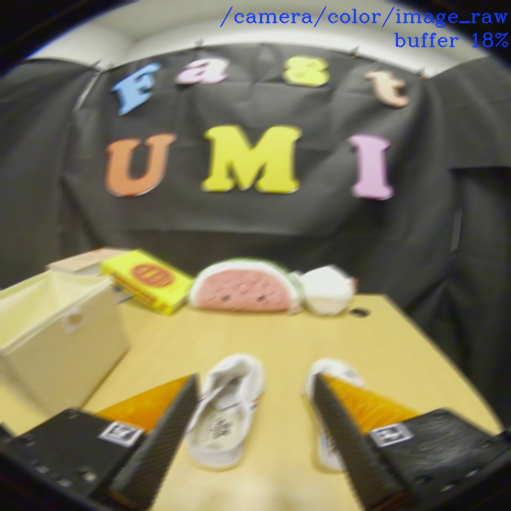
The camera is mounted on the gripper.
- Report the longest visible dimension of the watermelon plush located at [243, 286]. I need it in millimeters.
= 273
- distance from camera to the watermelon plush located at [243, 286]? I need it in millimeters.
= 597
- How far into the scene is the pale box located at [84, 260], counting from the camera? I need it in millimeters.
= 602
